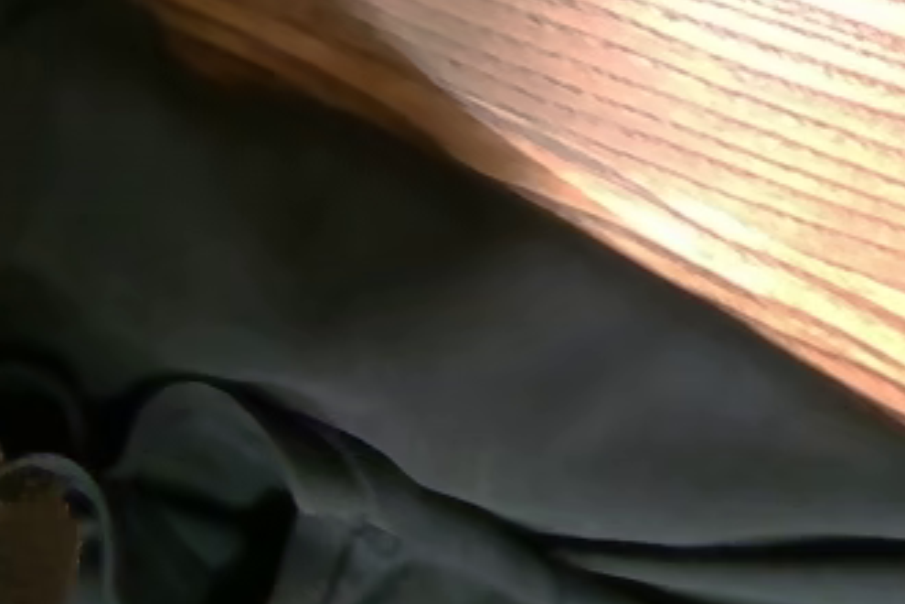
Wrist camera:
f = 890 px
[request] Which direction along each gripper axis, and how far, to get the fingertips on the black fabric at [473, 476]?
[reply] 0.6 centimeters left / 9.0 centimeters down / 10.2 centimeters forward
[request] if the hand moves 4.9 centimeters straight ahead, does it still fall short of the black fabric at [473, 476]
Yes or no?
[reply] yes
